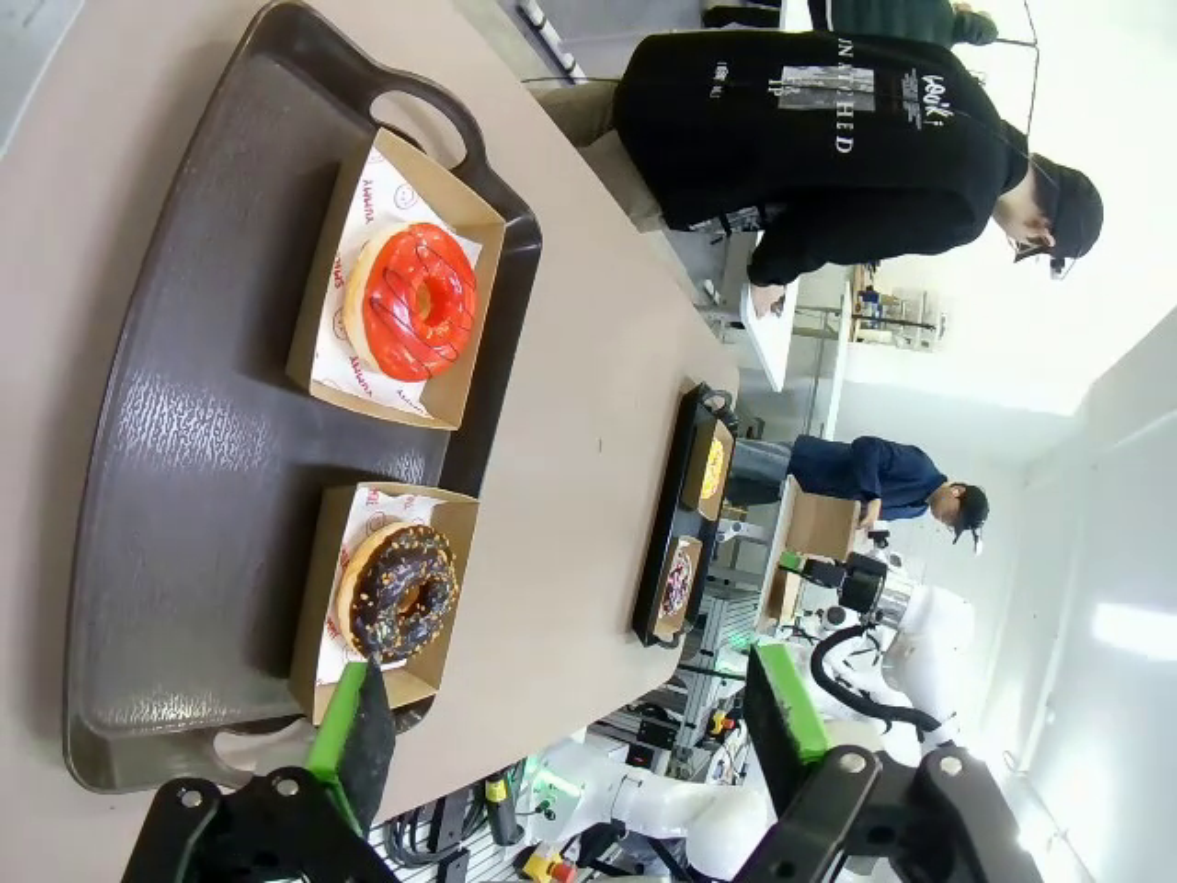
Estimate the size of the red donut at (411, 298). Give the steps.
True size ≈ 8.7 cm
Opposite edges: (410, 227), (410, 379)
Size in the image = 379 − 227 = 152 px
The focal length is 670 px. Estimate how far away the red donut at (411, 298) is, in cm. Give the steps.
Depth = focal length × true size ÷ size in the image = 670 × 8.7 ÷ 152 = 38.3 cm
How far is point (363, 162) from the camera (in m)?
0.314
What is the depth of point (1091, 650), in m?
3.017
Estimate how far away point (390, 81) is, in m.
0.321
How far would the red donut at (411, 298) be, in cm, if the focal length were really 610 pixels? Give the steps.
Depth = focal length × true size ÷ size in the image = 610 × 8.7 ÷ 152 = 34.9 cm
